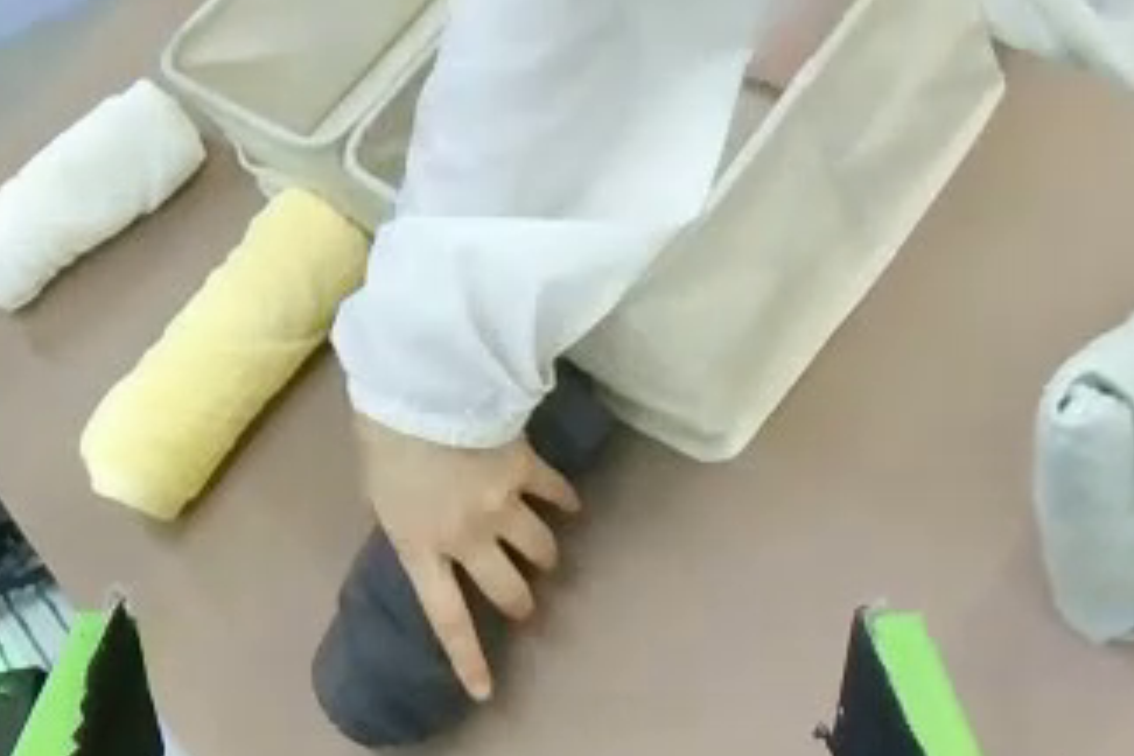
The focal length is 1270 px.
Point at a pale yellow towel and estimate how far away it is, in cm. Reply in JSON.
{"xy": [232, 348], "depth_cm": 73.8}
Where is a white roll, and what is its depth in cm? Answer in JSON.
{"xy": [124, 159], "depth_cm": 92.2}
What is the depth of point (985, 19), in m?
0.65
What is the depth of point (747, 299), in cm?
56.2
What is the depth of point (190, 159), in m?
0.95
